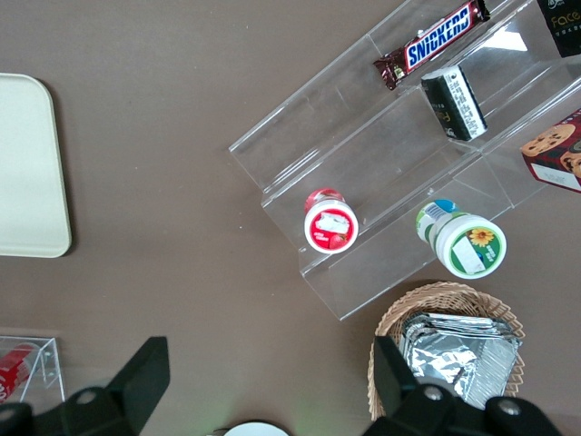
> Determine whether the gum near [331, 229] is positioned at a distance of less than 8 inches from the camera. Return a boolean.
False
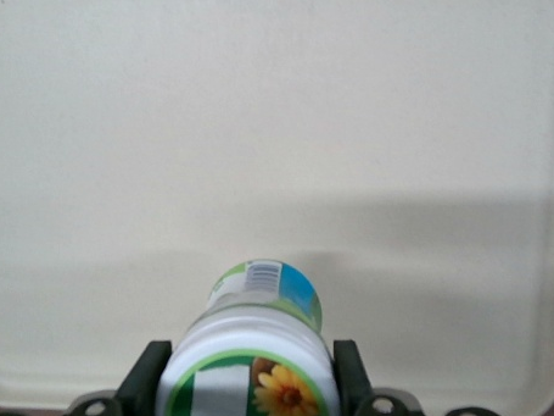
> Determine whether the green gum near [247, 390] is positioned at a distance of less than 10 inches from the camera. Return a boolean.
True
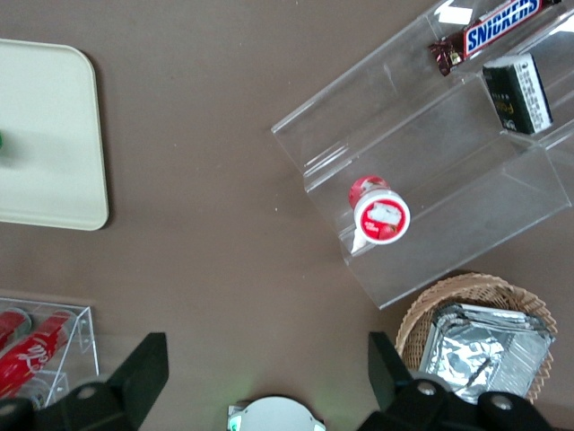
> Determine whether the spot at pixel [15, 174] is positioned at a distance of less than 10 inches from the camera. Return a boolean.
False
